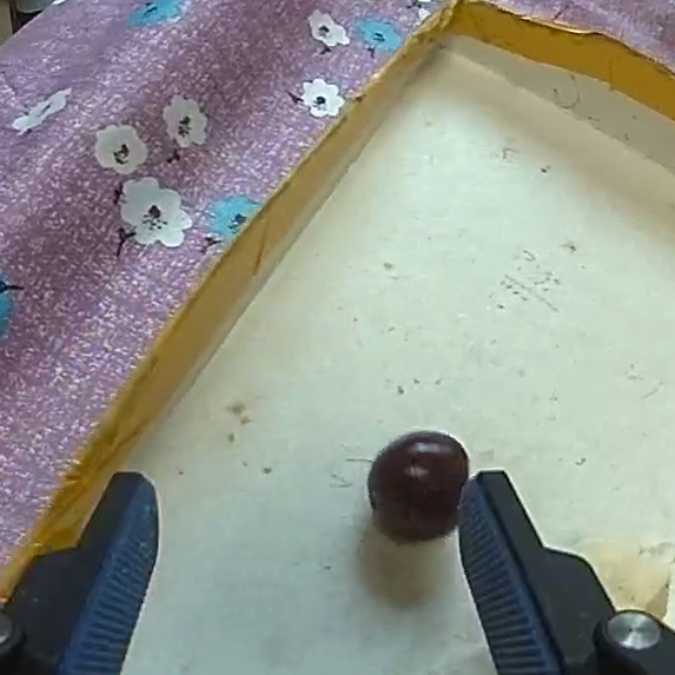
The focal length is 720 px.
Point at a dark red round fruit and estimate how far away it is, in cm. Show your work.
Location: (417, 477)
Edges: (418, 431), (418, 540)
Span in the image = 540 - 431 = 109 px
True span ≈ 2.8 cm
Distance from the camera = focal length * true span / span in the image = 720 * 2.8 / 109 = 18.5 cm
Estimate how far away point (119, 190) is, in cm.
22.5
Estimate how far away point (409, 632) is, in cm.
17.6
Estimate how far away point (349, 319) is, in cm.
22.6
